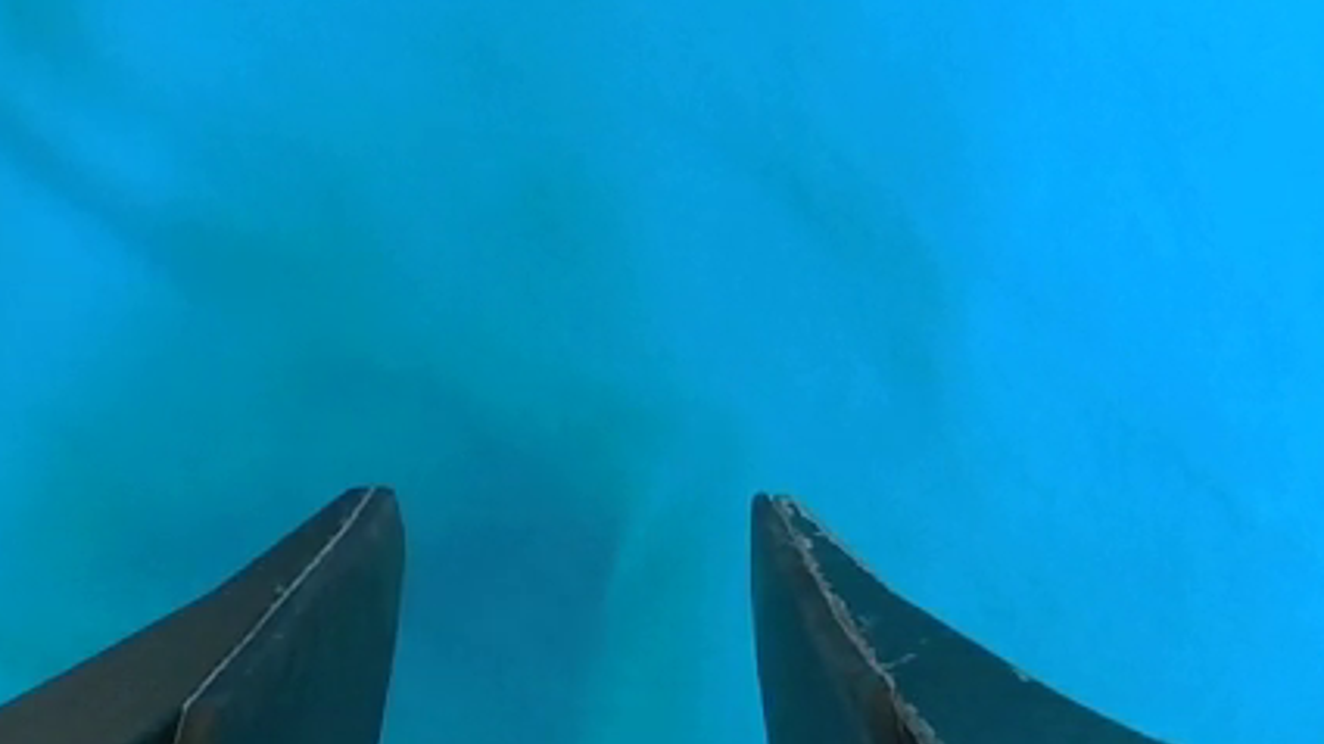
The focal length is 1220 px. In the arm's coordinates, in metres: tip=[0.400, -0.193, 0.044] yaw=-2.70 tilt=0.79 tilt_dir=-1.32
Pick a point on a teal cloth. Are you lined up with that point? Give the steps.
Teal cloth: at (870, 29)
Where the gripper would land if lowered vertically: (539, 465)
Error right in the picture ≈ 0.051 m
Error up in the picture ≈ 0.066 m
Picture right, in the arm's axes = (cos(yaw), sin(yaw)) = (cos(-2.70), sin(-2.70)) = (-0.904, -0.427)
Picture up, in the arm's axes = (-sin(yaw), cos(yaw)) = (0.427, -0.904)
Move = error right * picture right + error up * picture up = 0.051 * (-0.904, -0.427) + 0.066 * (0.427, -0.904) = (-0.018, -0.081) m
Target = tip + move = (0.400, -0.193) + (-0.018, -0.081) = (0.382, -0.274) m
Length of the move = sqrt((-0.018)^2 + (-0.081)^2) = 0.083 m
Lined up (within 0.02 m)? 0.083 >= 0.02, so no
